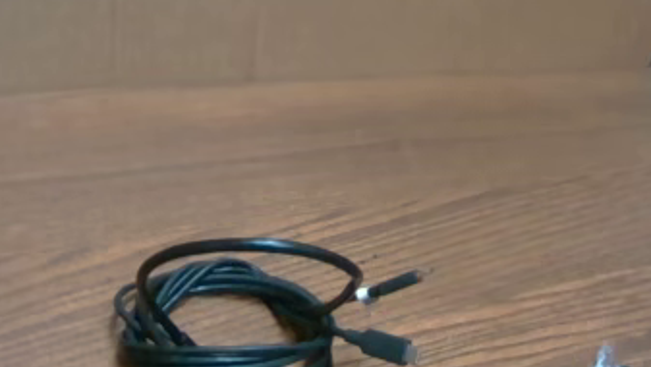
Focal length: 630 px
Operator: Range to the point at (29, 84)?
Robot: Approx. 22.3 inches
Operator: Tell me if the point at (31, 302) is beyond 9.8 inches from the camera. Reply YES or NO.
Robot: YES
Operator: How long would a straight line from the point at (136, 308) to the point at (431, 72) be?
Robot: Approx. 22.1 inches
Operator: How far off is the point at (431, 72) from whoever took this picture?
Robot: Approx. 31.0 inches
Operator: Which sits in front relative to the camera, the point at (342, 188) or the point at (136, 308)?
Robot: The point at (136, 308)
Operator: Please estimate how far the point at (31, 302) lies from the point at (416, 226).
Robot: Approx. 10.5 inches
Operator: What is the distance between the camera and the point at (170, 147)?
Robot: Approx. 20.6 inches
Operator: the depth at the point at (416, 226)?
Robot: Approx. 18.6 inches
